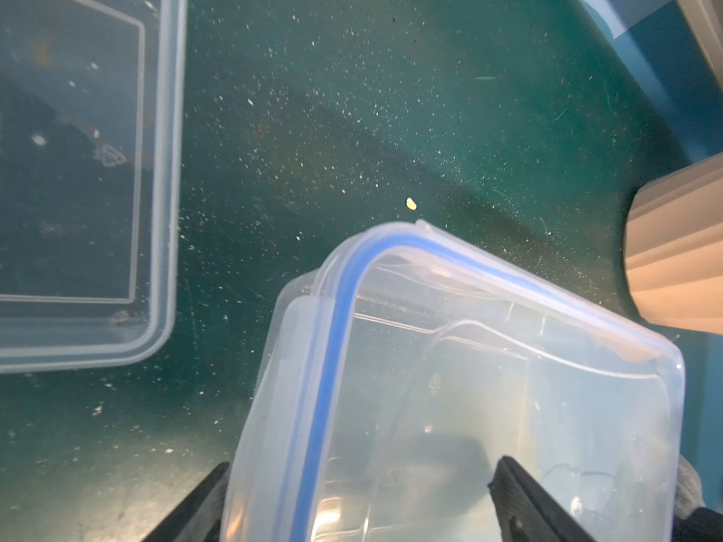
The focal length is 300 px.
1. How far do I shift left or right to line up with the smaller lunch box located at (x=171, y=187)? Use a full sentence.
For the fingers to line up with the smaller lunch box located at (x=171, y=187), the hand should shift 8.0 centimetres to the left.
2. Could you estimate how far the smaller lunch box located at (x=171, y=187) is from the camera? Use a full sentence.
The camera is separated from the smaller lunch box located at (x=171, y=187) by 12.5 centimetres.
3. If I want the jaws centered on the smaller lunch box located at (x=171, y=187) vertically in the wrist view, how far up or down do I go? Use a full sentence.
On the wrist cam picture, the smaller lunch box located at (x=171, y=187) is away from where the fingers aim, vertically, by 6.8 centimetres up.
